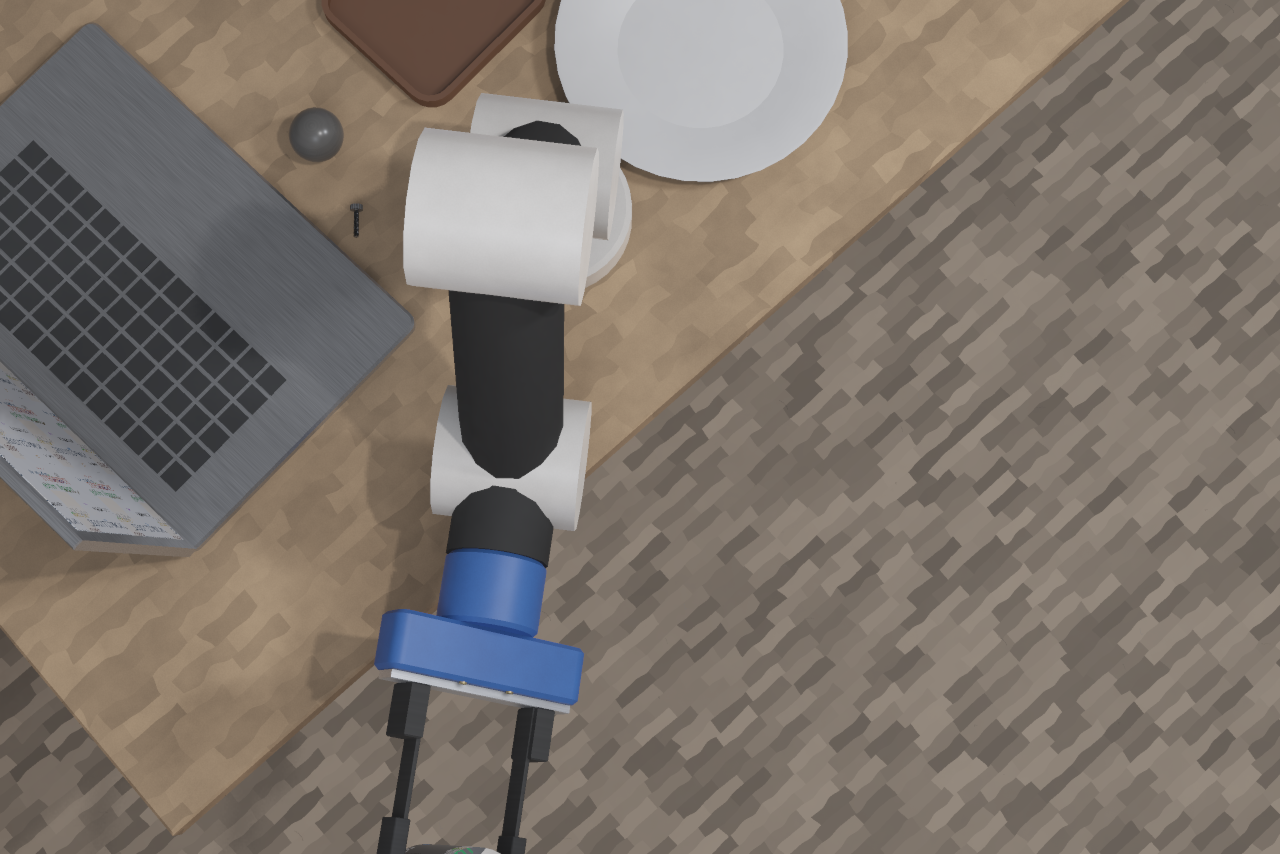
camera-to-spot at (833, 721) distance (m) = 2.14
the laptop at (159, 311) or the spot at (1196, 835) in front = laptop at (159, 311)
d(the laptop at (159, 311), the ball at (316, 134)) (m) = 0.17
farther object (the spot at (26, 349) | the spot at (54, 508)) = spot at (26, 349)
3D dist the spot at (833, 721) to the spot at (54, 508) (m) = 1.22
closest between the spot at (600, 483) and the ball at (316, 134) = ball at (316, 134)
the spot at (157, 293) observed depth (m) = 1.33
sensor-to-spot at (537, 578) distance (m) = 1.19
